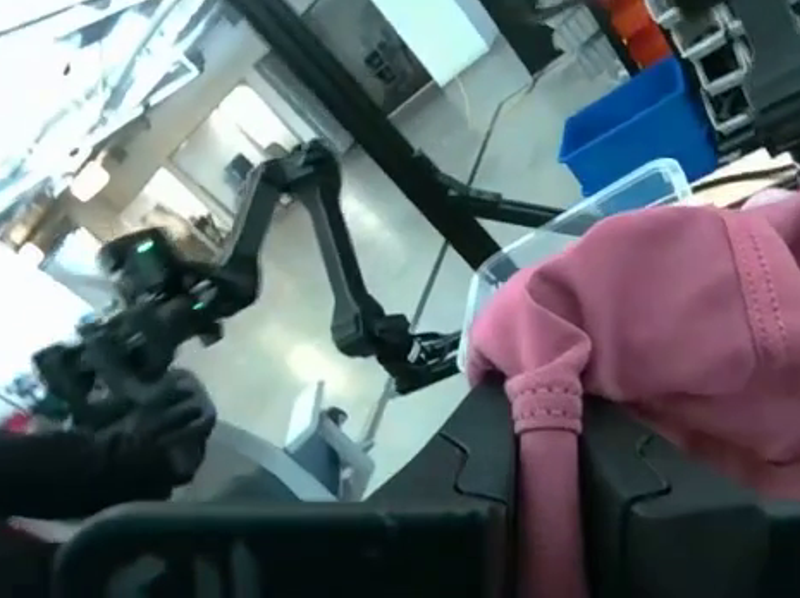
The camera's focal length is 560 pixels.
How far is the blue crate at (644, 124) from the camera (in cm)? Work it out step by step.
Physical size ≈ 52.8 cm
Edges: (573, 174), (701, 108)
Apparent size = sqrt((701 - 573)^2 + (174 - 108)^2) = 144 px
Distance from the camera = focal length * physical size / apparent size = 560 * 52.8 / 144 = 205.3 cm
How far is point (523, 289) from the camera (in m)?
0.095
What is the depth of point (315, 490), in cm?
139.3
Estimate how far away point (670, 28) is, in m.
2.012
